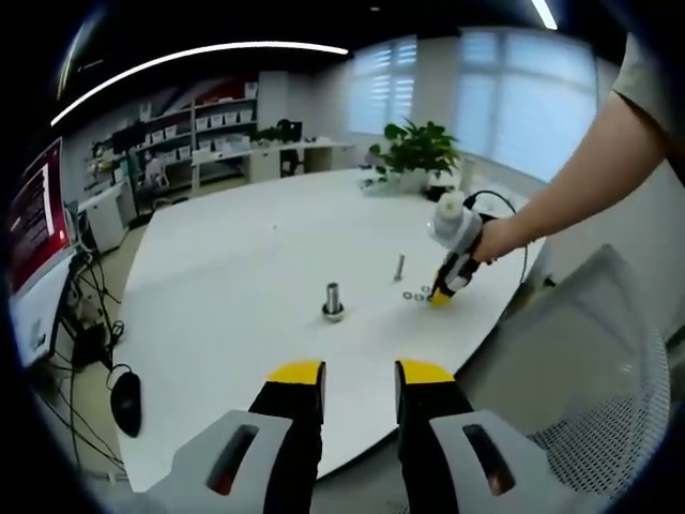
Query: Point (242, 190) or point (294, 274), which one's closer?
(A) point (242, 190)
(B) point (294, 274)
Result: (B)
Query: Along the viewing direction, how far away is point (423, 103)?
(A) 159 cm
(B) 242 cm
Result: (B)
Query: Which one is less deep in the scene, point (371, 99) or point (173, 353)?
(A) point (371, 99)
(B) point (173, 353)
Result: (B)
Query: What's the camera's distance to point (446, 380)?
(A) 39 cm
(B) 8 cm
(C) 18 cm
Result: (B)
